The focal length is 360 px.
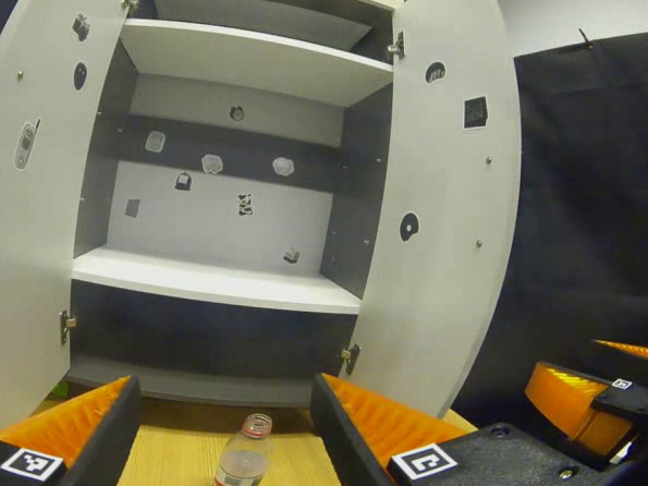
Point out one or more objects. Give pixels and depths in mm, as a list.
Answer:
- cabinet [228, 142]: 713 mm

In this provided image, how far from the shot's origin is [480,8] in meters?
0.308

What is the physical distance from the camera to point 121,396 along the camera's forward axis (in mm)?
115

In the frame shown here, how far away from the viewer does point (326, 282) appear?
719mm

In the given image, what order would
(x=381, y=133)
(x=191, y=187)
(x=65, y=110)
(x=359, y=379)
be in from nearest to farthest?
(x=65, y=110) < (x=359, y=379) < (x=381, y=133) < (x=191, y=187)

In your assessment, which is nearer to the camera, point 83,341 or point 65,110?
point 65,110

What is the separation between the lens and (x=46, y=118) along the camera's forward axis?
0.241 m

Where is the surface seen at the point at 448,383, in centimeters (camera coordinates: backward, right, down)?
(-33.6, 14.5, 17.0)

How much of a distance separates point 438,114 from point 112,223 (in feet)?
2.216

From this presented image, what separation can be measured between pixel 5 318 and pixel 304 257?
638 millimetres

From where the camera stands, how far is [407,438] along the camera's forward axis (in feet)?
0.333

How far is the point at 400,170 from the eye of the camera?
51.2 centimetres

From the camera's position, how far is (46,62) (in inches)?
8.02

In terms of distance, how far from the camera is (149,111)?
0.645m

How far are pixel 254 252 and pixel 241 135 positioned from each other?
0.980 ft

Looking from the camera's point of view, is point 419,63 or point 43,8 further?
point 419,63

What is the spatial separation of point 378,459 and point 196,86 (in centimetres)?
80.7

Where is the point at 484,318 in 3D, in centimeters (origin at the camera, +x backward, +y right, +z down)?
(-31.7, 16.5, 8.6)
